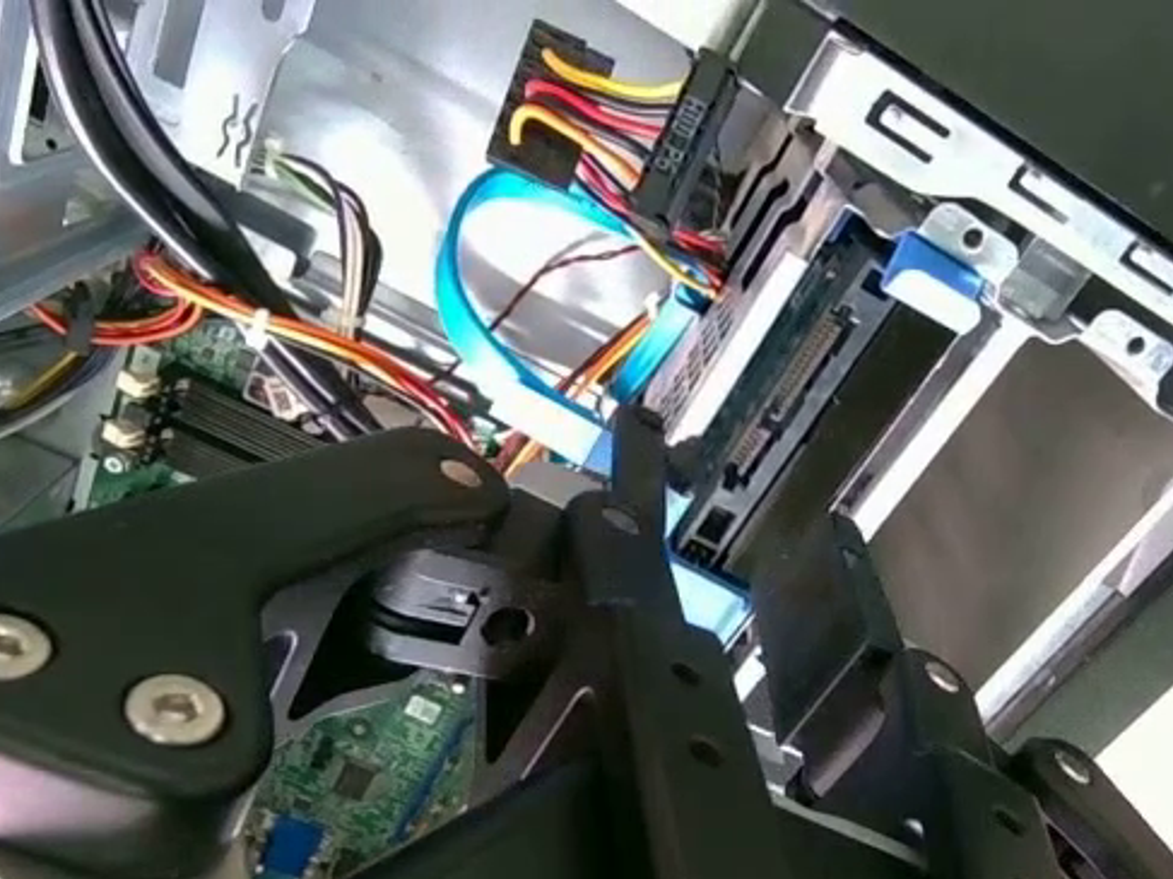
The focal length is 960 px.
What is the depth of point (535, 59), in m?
0.153
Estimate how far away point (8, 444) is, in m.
0.337
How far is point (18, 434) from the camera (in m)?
0.343
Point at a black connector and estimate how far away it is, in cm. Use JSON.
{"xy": [678, 167], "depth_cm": 13.0}
